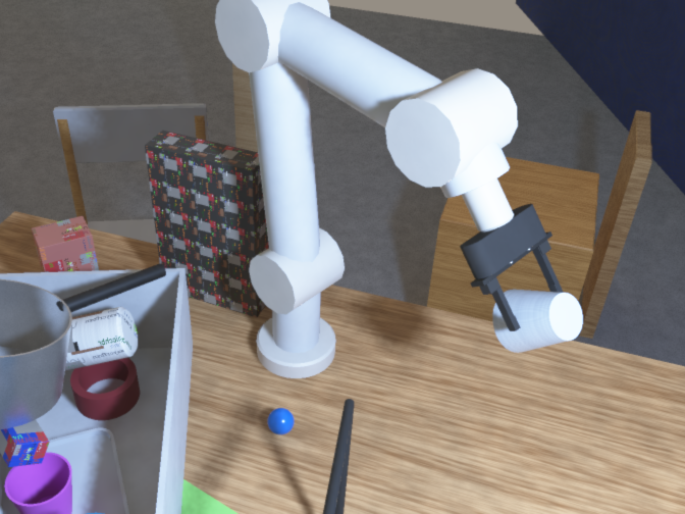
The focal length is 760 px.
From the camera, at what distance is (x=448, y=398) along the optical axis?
1.252 m

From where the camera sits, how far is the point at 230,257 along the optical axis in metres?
1.319

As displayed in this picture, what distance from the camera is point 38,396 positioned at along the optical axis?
3.258 feet

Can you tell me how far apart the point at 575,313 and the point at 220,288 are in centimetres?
68.9

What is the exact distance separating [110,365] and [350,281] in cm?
171.5

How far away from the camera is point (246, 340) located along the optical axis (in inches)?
52.63

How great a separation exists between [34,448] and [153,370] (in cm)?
29.6

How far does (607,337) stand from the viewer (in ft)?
8.910

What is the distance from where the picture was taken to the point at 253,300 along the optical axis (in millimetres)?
1360

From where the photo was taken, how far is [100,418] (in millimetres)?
1173

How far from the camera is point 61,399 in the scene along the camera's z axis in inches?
47.46

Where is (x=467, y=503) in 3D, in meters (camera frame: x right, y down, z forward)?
(0.178, 0.351, 1.096)

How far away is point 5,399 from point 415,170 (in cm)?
58.9

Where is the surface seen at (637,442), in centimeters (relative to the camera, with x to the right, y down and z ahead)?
(45.7, 28.7, 120.0)

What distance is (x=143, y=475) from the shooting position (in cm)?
110.0

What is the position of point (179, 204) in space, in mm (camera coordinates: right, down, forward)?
(-277, -90, 1291)

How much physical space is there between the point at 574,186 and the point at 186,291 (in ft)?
4.990

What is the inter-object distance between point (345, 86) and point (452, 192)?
18.1 centimetres
